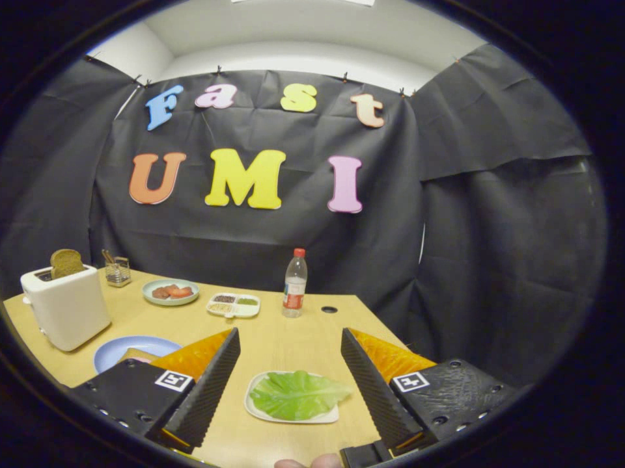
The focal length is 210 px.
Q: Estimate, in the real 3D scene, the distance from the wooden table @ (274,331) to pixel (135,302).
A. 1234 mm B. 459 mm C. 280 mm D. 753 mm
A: B. 459 mm
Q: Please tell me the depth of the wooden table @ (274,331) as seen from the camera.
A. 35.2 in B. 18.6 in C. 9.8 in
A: B. 18.6 in
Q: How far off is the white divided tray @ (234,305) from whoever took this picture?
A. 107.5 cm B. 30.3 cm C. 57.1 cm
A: C. 57.1 cm
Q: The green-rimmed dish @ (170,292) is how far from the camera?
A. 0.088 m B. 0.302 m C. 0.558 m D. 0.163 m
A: C. 0.558 m
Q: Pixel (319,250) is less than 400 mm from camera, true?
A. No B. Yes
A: A. No
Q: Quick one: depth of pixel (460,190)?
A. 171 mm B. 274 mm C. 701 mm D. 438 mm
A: C. 701 mm
